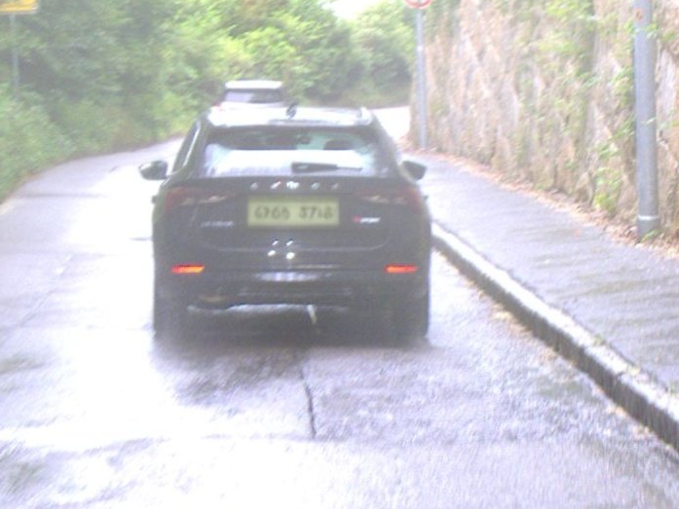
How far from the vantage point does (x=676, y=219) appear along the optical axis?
26450 millimetres

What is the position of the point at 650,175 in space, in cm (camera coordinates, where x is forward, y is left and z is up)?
(3016, -279, 71)

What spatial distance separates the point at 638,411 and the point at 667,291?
17.3ft

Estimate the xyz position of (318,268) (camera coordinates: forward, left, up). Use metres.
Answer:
(19.77, 0.12, -0.08)

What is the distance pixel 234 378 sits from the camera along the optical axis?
18.0m

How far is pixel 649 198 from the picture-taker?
1167 inches

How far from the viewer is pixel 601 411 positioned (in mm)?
16147

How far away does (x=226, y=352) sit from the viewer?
1987cm

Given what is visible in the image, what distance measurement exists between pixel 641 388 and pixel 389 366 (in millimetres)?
2929

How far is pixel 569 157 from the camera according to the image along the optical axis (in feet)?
127

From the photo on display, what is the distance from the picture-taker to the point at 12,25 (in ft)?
169

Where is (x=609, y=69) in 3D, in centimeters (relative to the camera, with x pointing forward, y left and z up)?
(3451, -277, 190)

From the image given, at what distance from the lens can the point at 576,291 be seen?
2198 centimetres

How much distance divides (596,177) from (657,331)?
57.1 ft

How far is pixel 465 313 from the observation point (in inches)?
908
